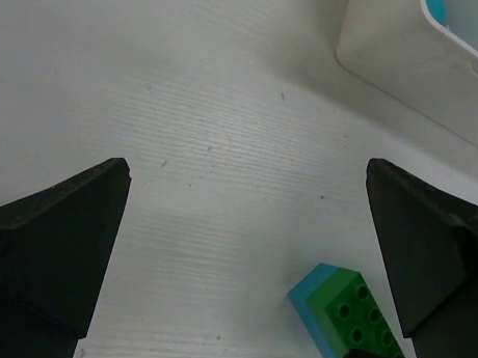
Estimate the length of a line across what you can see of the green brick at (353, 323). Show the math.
Actual size ≈ 3.4 cm
Edge pixels: (326, 338), (379, 310)
Size in the image = √((379 − 326)² + (338 − 310)²) = 60 px
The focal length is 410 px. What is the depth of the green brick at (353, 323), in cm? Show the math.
Distance from the camera = focal length × actual size ÷ size in the image = 410 × 3.4 ÷ 60 = 23.2 cm
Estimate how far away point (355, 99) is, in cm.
30.5
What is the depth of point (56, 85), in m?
0.209
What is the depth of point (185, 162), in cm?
23.5
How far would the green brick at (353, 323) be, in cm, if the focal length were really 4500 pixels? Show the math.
Distance from the camera = focal length × actual size ÷ size in the image = 4500 × 3.4 ÷ 60 = 255.0 cm
